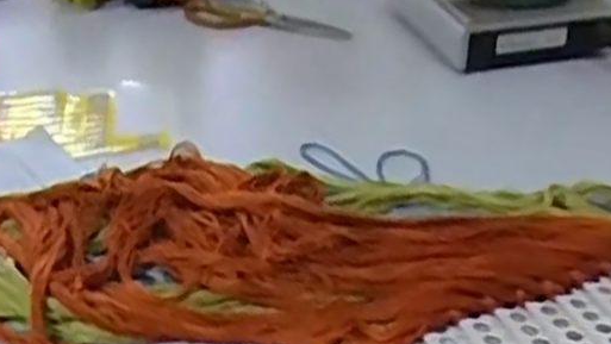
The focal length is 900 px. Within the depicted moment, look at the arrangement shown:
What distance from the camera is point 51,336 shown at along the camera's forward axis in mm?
584

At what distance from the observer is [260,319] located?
1.936 ft

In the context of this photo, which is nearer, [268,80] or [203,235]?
[203,235]

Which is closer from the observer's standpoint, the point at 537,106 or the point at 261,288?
the point at 261,288

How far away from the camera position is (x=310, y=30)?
3.466 ft

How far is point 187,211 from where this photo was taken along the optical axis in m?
0.664

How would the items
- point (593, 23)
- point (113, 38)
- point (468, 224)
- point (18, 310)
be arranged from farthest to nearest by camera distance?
point (113, 38) > point (593, 23) > point (468, 224) > point (18, 310)

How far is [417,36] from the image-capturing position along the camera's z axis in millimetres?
1029

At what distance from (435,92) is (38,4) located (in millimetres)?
519

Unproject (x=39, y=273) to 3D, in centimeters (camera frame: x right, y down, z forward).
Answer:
(-17.9, 6.8, 59.8)

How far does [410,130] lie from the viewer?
1110 millimetres

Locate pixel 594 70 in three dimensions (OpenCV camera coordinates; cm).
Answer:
(30.6, -10.7, 96.6)

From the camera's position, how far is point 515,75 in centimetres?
95.3

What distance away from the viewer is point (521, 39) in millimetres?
963

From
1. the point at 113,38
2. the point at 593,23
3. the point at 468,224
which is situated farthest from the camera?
the point at 113,38

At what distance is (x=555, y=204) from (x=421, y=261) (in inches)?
5.47

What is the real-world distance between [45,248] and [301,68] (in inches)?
21.14

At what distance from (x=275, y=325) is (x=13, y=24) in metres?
0.752

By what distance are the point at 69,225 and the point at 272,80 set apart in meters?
0.529

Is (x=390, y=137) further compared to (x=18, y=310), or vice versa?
(x=390, y=137)

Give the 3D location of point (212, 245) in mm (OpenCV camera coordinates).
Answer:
(-65, 52, 629)

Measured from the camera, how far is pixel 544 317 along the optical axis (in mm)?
606

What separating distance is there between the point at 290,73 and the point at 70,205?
19.55 inches
